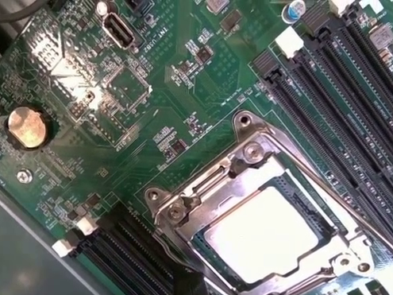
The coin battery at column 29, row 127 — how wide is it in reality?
About 2.1 cm.
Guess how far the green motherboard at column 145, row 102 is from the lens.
I'd say 14.1 cm.
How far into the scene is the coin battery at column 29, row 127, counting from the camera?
14.9 cm or so.
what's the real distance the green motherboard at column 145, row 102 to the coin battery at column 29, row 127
About 5.7 cm apart.
